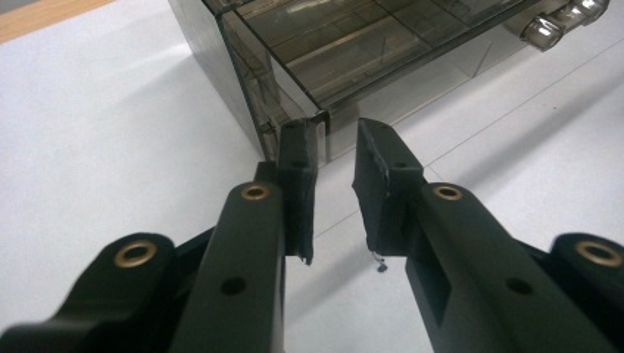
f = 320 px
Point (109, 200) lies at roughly 189 mm from the camera.
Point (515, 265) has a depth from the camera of 57 mm.
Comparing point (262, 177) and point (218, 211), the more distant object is point (218, 211).
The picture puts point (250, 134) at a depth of 188 mm.
